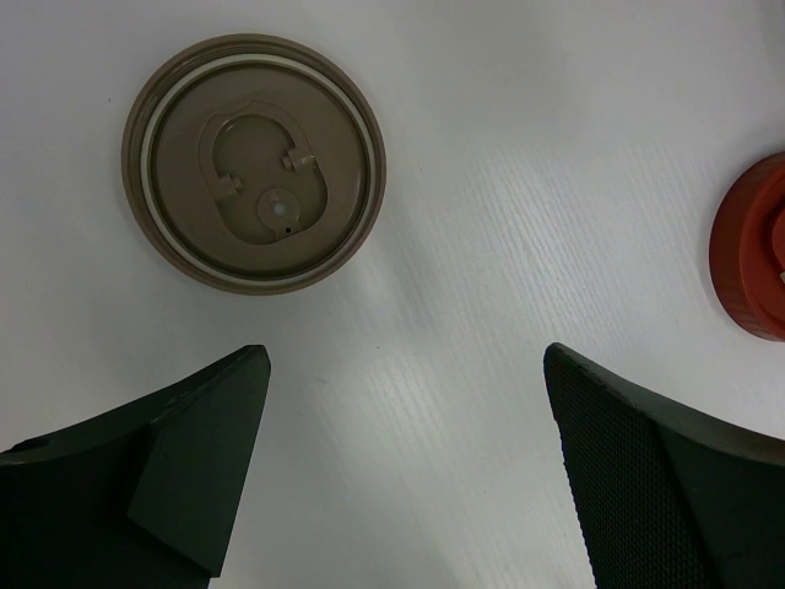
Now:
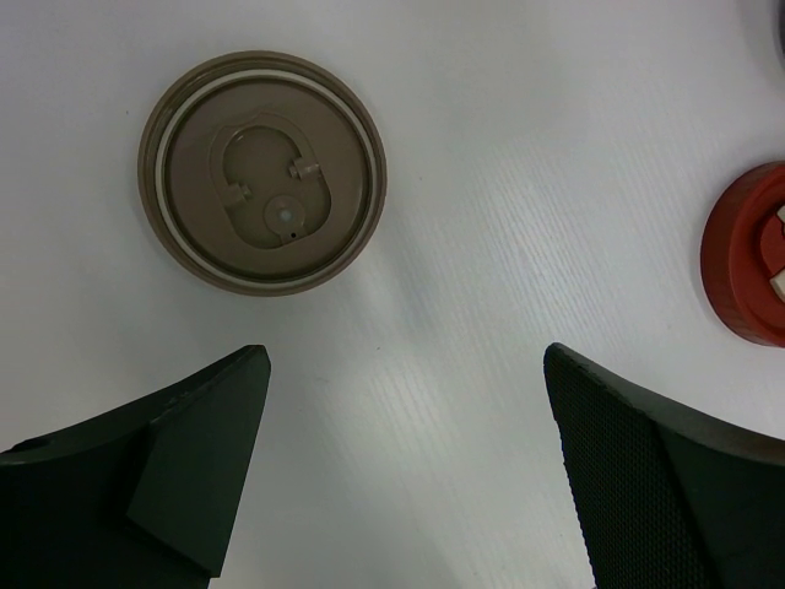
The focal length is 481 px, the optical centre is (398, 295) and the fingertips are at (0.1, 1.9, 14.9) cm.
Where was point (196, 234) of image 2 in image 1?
[185, 230]
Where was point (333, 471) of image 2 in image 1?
[332, 473]
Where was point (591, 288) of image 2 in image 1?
[597, 283]
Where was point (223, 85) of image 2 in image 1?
[213, 70]
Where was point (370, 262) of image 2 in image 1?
[368, 258]
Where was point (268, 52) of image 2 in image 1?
[260, 35]
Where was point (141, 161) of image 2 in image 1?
[125, 153]
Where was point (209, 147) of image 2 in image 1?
[197, 138]
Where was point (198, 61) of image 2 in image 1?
[185, 45]
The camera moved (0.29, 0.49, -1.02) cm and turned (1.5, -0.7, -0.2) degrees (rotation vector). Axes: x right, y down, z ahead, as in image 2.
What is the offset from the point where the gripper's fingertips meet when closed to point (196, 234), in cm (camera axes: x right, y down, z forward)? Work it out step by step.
Same point in image 1: (185, 230)
Lens distortion: small
Corrected for the turn = (185, 230) rotated by (-1.5, 0.7, 0.2) degrees = (193, 242)
Disparity in y = 242 - 234 = 8 px, too small to triangulate
Estimated depth: about 23.4 cm
Right of the camera = (x - centre x) * depth / focal length = (196 - 398) * 23.4 / 481 = -9.8 cm
Down from the camera = (y - centre y) * depth / focal length = (234 - 295) * 23.4 / 481 = -3.0 cm
From the fingertips = (right, down, depth) - fingertips = (-9.8, -3.0, 23.4) - (0.1, 1.9, 14.9) = (-9.9, -4.9, 8.5) cm
Would the fingertips close on that exact spot? no
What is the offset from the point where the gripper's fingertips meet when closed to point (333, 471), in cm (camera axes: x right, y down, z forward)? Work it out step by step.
Same point in image 1: (332, 473)
Lens distortion: small
Corrected for the turn = (332, 473) rotated by (-1.5, 0.7, 0.2) degrees = (337, 487)
Disparity in y = 487 - 471 = 16 px
Pixels from centre = 487 - 295 = 192 px
Depth = (focal length * move down - pixels from centre * move ahead) / disparity = (481 * 0.49 - 192 * (-1.02)) / 16 = (235.69 - (-195.84)) / 16 = 431.53 / 16 = 27.0 cm
Right of the camera = (x - centre x) * depth / focal length = (333 - 398) * 27.0 / 481 = -3.6 cm
Down from the camera = (y - centre y) * depth / focal length = (471 - 295) * 27.0 / 481 = 9.9 cm
From the fingertips = (right, down, depth) - fingertips = (-3.6, 9.9, 27.0) - (0.1, 1.9, 14.9) = (-3.7, 8.0, 12.1) cm
Would the fingertips close on that exact spot? no
